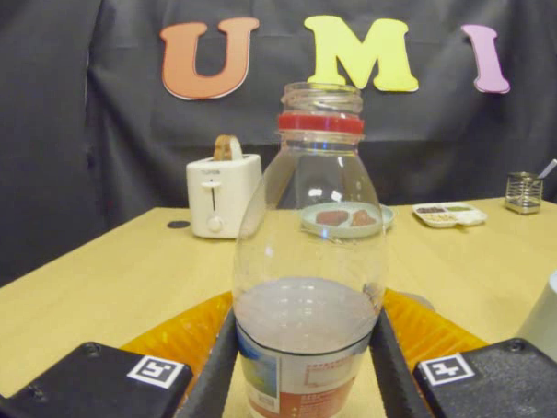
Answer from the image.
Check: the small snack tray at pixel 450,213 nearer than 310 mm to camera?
No
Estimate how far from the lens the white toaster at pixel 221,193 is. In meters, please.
Somewhere near 0.549 m.
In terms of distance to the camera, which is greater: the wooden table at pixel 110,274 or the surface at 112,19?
The surface at 112,19 sits farther back.
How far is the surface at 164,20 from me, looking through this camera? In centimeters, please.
It's 76.6 cm away.
